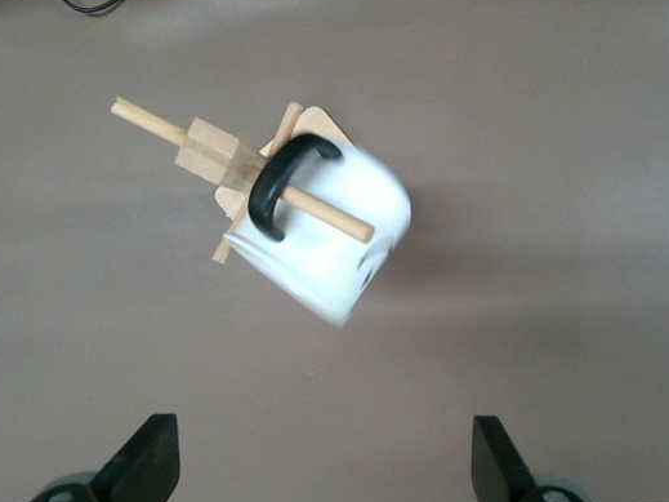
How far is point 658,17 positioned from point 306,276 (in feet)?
1.749

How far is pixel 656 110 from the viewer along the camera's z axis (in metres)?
0.540

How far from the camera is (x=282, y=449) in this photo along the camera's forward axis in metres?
0.590

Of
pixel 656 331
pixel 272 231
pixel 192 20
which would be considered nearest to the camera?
pixel 272 231

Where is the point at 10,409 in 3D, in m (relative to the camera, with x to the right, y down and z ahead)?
(-0.396, 0.195, 0.625)

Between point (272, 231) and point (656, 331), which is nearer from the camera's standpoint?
point (272, 231)

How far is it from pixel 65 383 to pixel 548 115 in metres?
0.653

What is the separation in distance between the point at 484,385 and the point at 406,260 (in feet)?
0.554

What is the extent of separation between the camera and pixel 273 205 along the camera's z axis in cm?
25.7

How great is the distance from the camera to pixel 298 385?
1.926 feet

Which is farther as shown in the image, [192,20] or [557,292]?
[192,20]

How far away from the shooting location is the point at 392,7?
0.569 meters

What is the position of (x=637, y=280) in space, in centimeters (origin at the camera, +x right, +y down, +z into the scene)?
(34.2, 3.3, 54.5)

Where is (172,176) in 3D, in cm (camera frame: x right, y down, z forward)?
(-19.1, -8.8, 59.9)

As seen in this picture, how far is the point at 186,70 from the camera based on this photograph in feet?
1.953

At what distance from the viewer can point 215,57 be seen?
1.940 feet

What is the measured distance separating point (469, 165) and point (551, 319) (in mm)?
197

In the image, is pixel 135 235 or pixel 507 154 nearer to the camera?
pixel 507 154

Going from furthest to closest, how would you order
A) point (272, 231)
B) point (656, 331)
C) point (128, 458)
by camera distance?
point (656, 331) > point (272, 231) > point (128, 458)

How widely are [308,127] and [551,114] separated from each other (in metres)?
0.274

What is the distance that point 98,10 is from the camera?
60.6cm

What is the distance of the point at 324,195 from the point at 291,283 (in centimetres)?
5.3

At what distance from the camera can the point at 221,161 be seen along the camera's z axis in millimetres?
243
